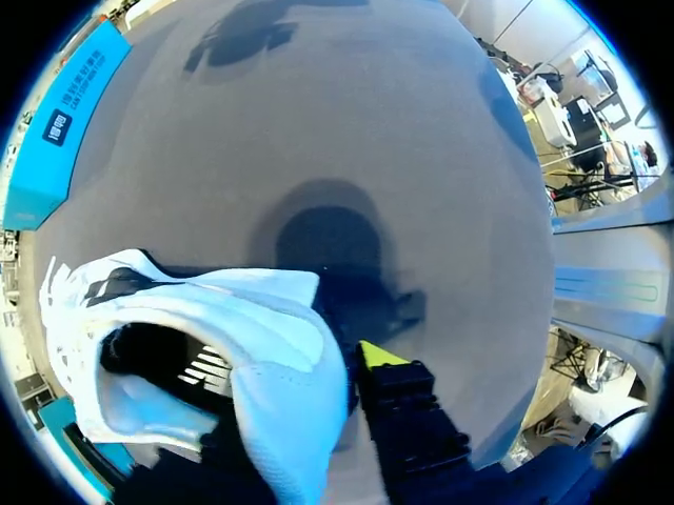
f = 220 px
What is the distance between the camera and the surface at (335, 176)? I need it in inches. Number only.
5.8
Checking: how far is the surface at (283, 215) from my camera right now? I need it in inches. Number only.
5.8
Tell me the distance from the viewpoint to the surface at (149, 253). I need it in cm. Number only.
13.9
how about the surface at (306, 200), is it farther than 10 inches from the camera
no
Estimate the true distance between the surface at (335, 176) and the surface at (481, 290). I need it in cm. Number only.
14.7
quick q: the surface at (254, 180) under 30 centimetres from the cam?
yes
